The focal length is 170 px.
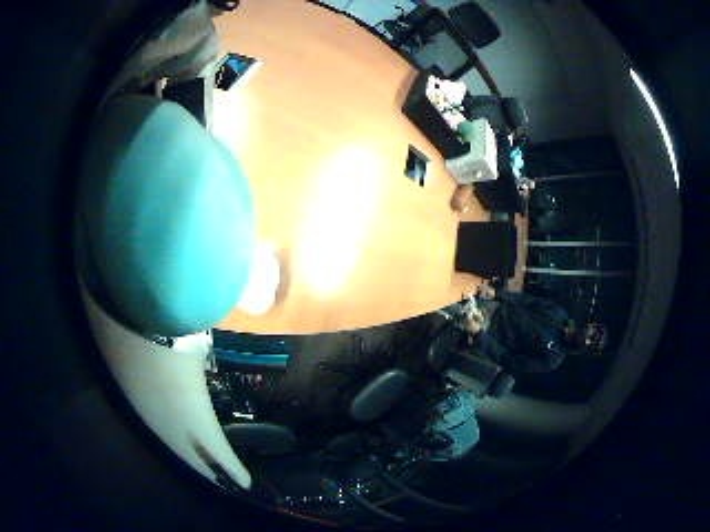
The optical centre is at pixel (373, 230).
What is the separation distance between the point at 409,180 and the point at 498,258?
1.813ft

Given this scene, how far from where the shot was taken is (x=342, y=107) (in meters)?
0.466

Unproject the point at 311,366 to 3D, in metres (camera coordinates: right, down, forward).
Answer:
(-0.551, 1.186, 1.084)

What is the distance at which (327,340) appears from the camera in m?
1.199

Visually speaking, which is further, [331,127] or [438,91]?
[438,91]

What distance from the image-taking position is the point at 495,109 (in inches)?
45.63

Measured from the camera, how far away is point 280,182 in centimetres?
37.2

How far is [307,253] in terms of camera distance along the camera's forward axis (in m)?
0.414

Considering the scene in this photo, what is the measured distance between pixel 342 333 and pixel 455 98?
1.864 metres

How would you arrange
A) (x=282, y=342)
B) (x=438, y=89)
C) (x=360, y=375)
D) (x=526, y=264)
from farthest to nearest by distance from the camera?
(x=526, y=264)
(x=360, y=375)
(x=438, y=89)
(x=282, y=342)

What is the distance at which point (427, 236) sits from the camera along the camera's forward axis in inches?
27.55

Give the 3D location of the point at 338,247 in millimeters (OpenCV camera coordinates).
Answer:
(-109, 56, 465)

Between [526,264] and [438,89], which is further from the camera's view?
[526,264]

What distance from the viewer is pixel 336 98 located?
1.477 ft

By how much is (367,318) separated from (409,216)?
15.83 inches

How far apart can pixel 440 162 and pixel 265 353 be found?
1.057 m

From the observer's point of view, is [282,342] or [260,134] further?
[282,342]

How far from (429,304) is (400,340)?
1.354 meters

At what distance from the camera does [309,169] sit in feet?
1.362

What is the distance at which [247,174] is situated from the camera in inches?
12.72

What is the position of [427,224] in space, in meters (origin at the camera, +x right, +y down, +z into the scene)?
(0.218, -0.011, 0.700)

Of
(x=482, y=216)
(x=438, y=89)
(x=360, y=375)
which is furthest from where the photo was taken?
(x=360, y=375)

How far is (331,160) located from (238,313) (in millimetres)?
481
